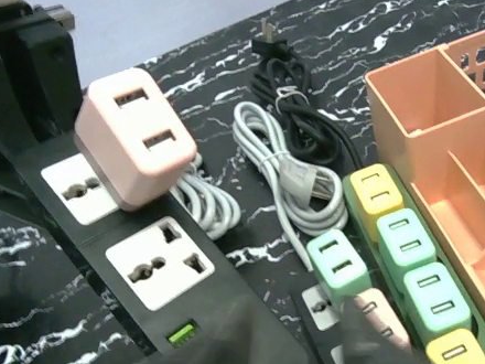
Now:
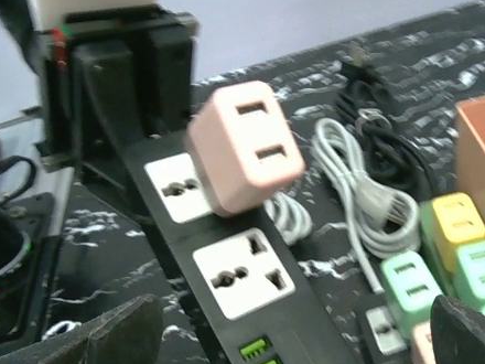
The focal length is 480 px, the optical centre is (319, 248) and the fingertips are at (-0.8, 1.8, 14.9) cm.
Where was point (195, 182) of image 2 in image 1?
[96, 181]
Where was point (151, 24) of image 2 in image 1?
[18, 23]
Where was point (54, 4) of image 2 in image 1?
out of view
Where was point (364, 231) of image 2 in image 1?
[292, 211]
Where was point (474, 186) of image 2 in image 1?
[392, 154]
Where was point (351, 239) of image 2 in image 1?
[281, 221]
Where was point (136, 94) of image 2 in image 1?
[17, 99]
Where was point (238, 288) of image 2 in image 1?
[157, 278]
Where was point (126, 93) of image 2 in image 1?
[6, 99]
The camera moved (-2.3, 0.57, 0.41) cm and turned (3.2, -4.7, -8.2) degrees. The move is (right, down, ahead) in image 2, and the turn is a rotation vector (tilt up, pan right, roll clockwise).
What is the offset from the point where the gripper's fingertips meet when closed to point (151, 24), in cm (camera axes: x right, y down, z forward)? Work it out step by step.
Match in image 1: (18, 23)
Lens distortion: small
With the camera's turn undone = (18, 23) rotated by (-3.2, 4.7, 8.2) degrees = (107, 29)
Disparity in x = 107 − 151 = -44 px
Pixels from centre = 107 − 319 = -212 px
Depth = (focal length × move right − pixels from centre × move ahead) ÷ disparity = (480 × (-2.3) − (-212) × 0.41) ÷ (-44) = (-1104 − (-86.92)) ÷ (-44) = -1017.08 ÷ (-44) = 23.1 cm
Right of the camera = (x − centre x) × depth ÷ focal length = (151 − 319) × 23.1 ÷ 480 = -8.1 cm
Down from the camera = (y − centre y) × depth ÷ focal length = (24 − 248) × 23.1 ÷ 480 = -10.8 cm
Offset = (right, down, depth) − fingertips = (-8.1, -10.8, 23.1) − (-0.8, 1.8, 14.9) = (-7.3, -12.6, 8.2) cm
Between the fingers? no
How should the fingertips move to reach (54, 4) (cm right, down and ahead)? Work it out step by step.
Match in image 1: out of view, so can't triangulate
Depth ≈ 20.5 cm
Right of the camera ≈ -11.5 cm
Down from the camera ≈ -10.6 cm
Offset = (right, down, depth) − fingertips = (-11.5, -10.6, 20.5) − (-0.8, 1.8, 14.9) = (-10.7, -12.4, 5.6) cm
Between the fingers? no
